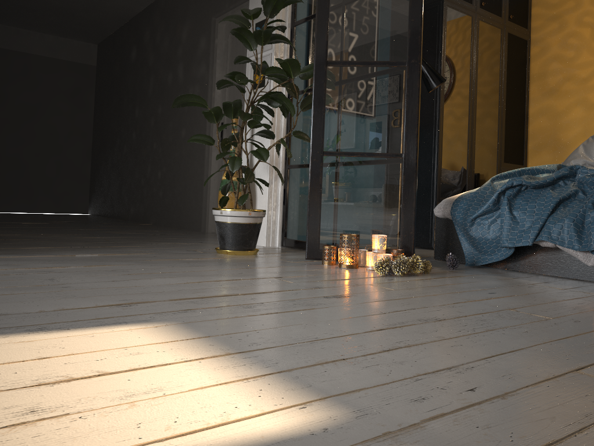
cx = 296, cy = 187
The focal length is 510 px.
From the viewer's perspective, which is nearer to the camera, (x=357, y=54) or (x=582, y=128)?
(x=357, y=54)

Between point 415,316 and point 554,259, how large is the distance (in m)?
1.60

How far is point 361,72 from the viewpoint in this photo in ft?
10.2

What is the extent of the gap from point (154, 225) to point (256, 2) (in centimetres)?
326

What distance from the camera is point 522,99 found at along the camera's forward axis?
5.22m

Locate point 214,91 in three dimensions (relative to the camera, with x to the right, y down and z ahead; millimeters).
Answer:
(-877, -1029, 5481)

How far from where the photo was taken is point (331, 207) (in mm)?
3112

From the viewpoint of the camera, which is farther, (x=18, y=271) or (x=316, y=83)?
(x=316, y=83)

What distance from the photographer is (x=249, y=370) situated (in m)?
1.06

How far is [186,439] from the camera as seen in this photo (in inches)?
29.3

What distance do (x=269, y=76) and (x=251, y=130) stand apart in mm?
873

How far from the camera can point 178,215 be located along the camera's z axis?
235 inches

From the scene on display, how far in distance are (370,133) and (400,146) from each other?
20 cm

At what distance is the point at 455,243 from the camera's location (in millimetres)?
3393

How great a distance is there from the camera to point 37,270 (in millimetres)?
2300

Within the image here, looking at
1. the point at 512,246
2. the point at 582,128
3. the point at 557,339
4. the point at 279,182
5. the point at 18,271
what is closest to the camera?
the point at 557,339

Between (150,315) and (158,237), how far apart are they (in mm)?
3095

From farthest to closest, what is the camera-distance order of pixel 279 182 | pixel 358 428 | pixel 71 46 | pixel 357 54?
pixel 71 46
pixel 279 182
pixel 357 54
pixel 358 428

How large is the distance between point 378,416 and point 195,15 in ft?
18.7

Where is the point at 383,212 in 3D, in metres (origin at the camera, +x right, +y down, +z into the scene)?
(0.52, 0.15, 3.07)

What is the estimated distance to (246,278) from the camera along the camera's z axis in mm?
2304

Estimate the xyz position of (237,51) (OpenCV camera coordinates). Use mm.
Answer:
(-615, -1404, 5306)

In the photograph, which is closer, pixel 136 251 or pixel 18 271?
pixel 18 271
